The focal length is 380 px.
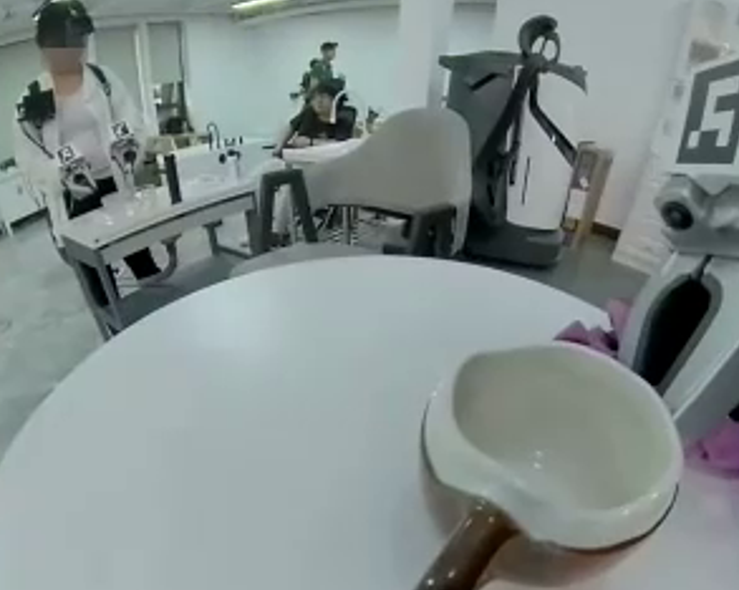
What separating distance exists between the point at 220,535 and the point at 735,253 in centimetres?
28.2

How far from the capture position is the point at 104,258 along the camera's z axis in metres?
1.182

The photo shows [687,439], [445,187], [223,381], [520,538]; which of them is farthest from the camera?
[445,187]

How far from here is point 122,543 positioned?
0.147m

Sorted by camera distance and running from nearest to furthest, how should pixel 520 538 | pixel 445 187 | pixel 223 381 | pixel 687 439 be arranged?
pixel 520 538, pixel 687 439, pixel 223 381, pixel 445 187

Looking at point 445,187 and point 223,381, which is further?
point 445,187

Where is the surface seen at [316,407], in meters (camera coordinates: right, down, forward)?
(-0.034, 0.068, 0.229)

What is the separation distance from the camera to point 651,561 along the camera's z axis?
0.424 feet

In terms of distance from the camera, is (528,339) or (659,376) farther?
(528,339)

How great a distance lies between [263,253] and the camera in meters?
1.049

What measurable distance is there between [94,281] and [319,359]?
159.0 centimetres

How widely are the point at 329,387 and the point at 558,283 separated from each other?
6.562 ft

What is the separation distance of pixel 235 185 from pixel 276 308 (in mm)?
1410

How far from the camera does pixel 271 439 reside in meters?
0.207

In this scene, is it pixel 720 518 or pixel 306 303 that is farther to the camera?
pixel 306 303

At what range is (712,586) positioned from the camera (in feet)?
0.359

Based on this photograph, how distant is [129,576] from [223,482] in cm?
6.7

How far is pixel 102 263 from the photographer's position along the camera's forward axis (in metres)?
1.178

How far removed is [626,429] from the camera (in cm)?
12.2

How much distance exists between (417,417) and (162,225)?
1371mm

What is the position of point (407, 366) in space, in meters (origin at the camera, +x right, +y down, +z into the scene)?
(0.026, 0.049, 0.259)

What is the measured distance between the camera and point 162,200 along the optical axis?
1406mm

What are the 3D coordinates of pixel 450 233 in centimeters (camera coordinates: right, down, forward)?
(15.6, -12.6, 76.8)
